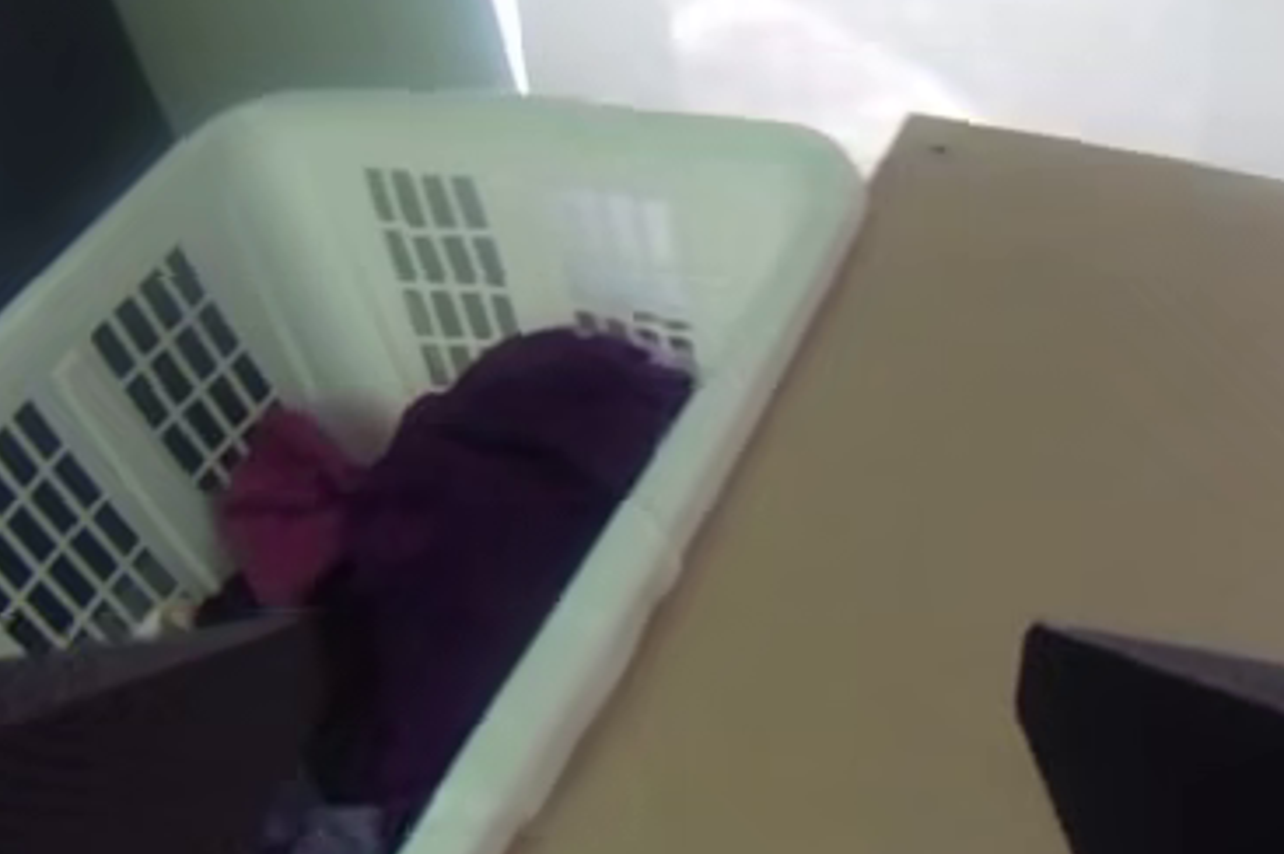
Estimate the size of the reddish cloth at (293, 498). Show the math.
Actual span: about 10.2 cm
Endpoints: (249, 586), (325, 436)
Apparent span = sqrt((325 - 249)^2 + (586 - 436)^2) = 168 px
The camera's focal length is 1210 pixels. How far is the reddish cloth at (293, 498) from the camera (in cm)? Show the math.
Depth = focal length * actual span / apparent span = 1210 * 10.2 / 168 = 73.5 cm
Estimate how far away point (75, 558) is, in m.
0.614
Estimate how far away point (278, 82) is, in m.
1.127
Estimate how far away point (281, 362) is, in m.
0.726
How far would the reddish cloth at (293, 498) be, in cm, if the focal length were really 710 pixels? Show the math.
Depth = focal length * actual span / apparent span = 710 * 10.2 / 168 = 43.1 cm
